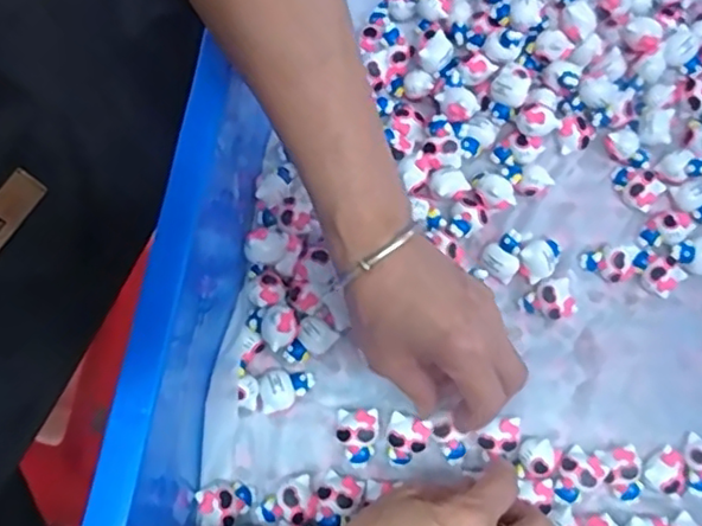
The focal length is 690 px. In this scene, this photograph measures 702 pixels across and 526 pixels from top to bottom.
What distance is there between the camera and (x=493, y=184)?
1.470 ft

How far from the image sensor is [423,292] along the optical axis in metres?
0.346

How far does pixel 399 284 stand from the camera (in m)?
0.345

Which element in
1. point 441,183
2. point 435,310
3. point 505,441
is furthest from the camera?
point 441,183

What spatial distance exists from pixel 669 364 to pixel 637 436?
5.2 cm

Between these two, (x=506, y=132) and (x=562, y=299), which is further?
(x=506, y=132)

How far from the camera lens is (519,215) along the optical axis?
47.2cm

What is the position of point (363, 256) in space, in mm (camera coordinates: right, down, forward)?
(6, -3, 346)

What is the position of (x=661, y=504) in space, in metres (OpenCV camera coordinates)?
(0.187, 0.145, 0.407)

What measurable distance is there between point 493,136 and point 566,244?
0.294ft

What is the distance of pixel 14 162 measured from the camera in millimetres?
429

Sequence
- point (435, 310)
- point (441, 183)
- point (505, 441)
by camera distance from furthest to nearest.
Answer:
1. point (441, 183)
2. point (505, 441)
3. point (435, 310)

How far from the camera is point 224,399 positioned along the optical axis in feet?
1.382

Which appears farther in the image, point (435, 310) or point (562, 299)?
point (562, 299)

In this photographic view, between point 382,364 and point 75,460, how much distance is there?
559mm

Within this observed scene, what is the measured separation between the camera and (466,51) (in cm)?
49.3

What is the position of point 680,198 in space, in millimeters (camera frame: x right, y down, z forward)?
(225, -44, 460)

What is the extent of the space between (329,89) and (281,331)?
0.157 meters

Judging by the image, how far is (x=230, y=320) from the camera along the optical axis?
431mm

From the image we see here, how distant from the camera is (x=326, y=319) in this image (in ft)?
1.449

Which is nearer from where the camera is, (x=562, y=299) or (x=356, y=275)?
(x=356, y=275)

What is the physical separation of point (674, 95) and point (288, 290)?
0.304 m
